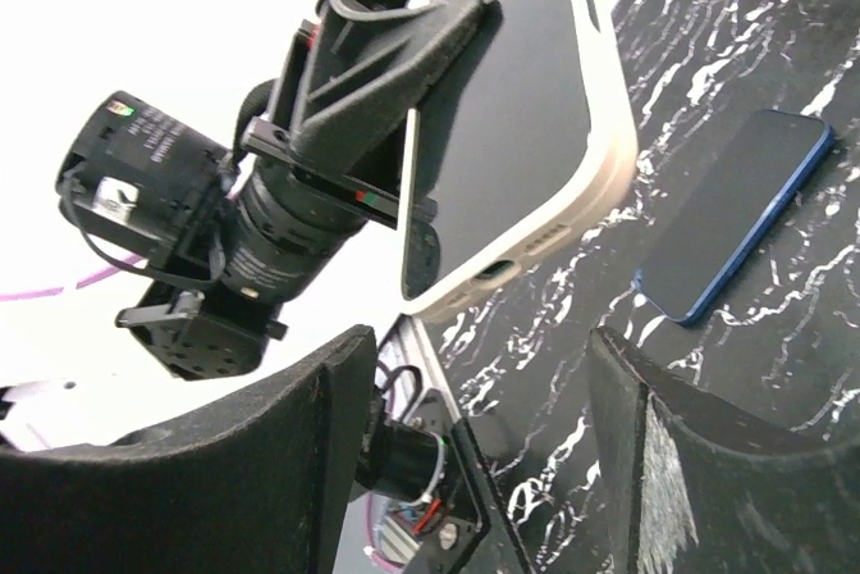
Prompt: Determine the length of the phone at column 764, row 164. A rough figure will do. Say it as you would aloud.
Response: one hundred forty-five millimetres

